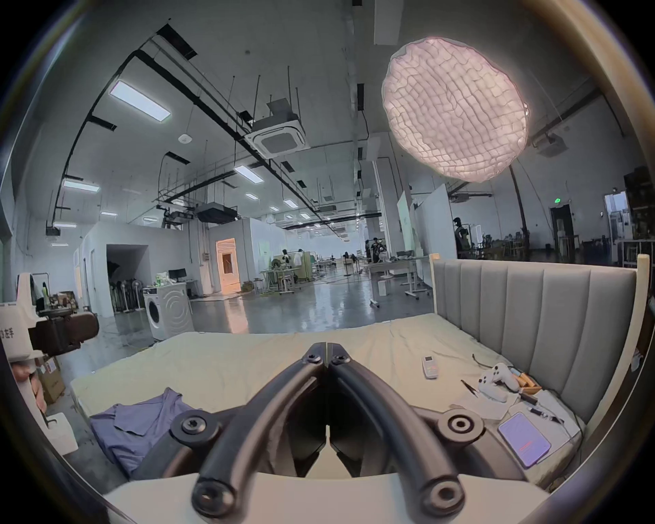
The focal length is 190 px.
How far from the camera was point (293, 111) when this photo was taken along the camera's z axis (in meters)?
4.37

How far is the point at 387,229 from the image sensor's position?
5.89 meters

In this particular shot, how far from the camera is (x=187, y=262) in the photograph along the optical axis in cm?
668.5

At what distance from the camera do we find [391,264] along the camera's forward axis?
330.6 centimetres

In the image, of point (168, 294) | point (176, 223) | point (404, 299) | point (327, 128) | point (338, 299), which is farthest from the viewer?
point (176, 223)

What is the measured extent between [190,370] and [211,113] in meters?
3.73

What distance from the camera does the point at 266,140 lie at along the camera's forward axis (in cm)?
303.5

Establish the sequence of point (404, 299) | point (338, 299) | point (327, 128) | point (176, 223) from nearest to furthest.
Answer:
point (404, 299), point (338, 299), point (327, 128), point (176, 223)

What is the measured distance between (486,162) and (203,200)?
885.7 centimetres

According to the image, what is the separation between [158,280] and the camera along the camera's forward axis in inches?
84.56

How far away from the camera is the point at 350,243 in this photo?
7.44 metres

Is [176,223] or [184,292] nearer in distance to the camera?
[184,292]

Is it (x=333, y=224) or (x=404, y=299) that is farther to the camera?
(x=333, y=224)

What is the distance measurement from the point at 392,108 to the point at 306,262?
643.3 centimetres

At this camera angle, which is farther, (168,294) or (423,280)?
(423,280)

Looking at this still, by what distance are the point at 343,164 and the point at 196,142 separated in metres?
5.65

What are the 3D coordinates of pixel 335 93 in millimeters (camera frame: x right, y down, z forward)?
(212, -4418, 3834)

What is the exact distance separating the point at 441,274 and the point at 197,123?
21.359 feet

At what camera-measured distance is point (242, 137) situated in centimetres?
318.2

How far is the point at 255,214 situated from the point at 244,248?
1.71 m

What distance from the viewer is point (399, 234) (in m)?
5.77

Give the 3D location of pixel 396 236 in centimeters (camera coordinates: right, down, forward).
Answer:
(216.8, -81.4, 580.1)

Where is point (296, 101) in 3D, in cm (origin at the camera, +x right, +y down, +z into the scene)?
(-83.9, -432.6, 400.6)
